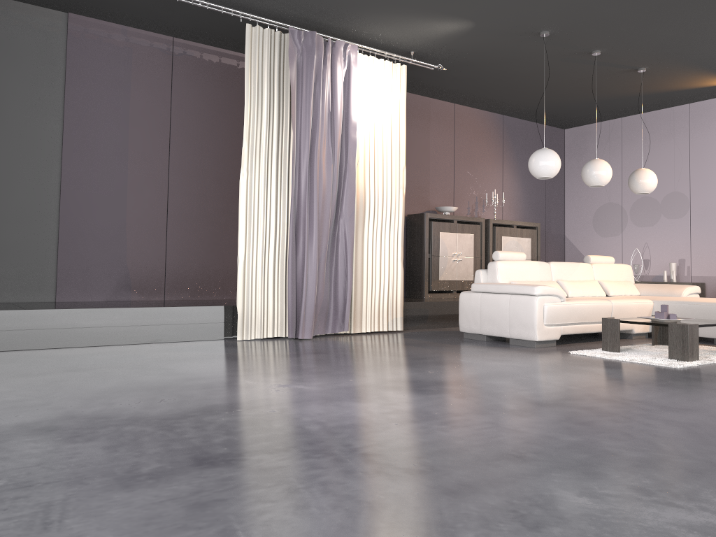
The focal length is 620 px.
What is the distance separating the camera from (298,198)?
225 inches

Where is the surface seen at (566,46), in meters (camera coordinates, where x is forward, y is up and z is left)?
(6.44, 1.99, -2.17)

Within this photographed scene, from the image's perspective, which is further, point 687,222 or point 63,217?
point 687,222

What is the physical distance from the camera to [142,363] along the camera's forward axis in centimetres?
404

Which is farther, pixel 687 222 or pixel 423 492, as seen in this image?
pixel 687 222

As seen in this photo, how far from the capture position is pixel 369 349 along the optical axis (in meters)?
5.01

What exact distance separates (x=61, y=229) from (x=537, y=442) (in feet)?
16.0

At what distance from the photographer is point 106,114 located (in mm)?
5965

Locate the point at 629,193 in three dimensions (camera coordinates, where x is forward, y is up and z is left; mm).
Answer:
(9145, 658, -4011)

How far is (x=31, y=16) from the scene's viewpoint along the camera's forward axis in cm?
564

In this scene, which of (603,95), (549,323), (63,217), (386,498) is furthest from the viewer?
(603,95)

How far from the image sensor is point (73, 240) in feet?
18.9

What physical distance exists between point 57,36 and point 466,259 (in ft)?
17.4

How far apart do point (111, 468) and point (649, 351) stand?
4486 mm

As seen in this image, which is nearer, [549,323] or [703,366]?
[703,366]

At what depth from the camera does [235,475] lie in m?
1.88

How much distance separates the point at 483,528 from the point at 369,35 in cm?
545

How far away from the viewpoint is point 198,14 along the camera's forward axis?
19.0 ft

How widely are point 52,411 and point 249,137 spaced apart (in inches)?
132

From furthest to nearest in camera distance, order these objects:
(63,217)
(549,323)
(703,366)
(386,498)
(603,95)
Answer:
(603,95)
(63,217)
(549,323)
(703,366)
(386,498)

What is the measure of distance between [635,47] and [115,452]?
6.31 metres

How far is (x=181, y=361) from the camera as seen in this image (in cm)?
419

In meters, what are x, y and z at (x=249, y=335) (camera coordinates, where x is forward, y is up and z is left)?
(5.48, -0.86, 0.96)
